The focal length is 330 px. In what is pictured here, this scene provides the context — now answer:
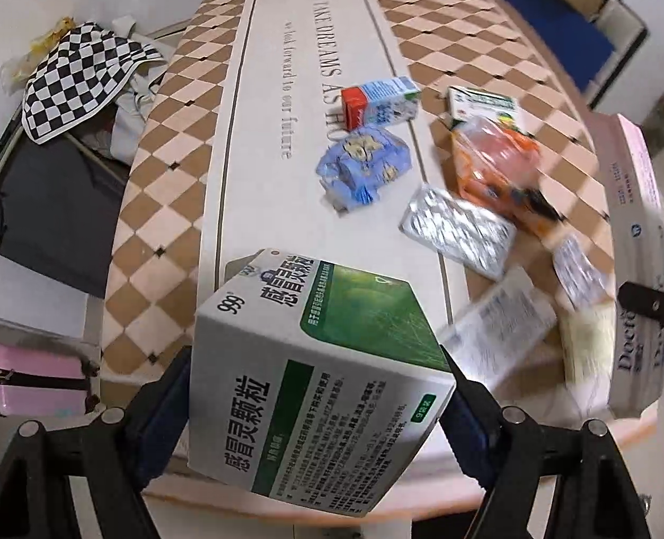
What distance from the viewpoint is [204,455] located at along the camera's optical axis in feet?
0.303

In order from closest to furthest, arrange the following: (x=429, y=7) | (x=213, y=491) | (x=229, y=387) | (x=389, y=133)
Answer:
(x=229, y=387) < (x=213, y=491) < (x=389, y=133) < (x=429, y=7)

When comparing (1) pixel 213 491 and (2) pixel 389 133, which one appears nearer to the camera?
(1) pixel 213 491

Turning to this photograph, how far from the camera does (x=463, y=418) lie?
0.077m

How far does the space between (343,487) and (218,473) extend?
45 millimetres

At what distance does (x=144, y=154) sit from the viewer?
382 millimetres

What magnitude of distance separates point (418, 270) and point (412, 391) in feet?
0.774

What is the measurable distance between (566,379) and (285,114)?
453 millimetres

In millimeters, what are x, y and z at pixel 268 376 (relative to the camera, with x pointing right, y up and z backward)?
(-16, -28, -80)

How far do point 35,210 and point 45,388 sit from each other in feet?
1.910

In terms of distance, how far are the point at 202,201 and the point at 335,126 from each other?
0.181 metres

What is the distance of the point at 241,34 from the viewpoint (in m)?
0.455

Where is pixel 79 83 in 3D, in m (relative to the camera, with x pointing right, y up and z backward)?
(-0.754, 0.563, -0.630)

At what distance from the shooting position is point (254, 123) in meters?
0.377

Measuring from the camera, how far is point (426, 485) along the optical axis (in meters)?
0.246

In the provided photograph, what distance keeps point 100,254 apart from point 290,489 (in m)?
1.159

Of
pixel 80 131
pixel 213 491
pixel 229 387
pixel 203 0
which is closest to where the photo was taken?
pixel 229 387

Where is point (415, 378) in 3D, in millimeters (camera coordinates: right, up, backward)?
(21, -28, -78)

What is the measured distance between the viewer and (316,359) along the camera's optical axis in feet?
0.255

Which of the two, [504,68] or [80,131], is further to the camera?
[80,131]

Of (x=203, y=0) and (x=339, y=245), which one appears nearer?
(x=339, y=245)

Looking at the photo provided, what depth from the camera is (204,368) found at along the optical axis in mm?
82

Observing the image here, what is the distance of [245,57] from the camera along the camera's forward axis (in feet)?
1.398
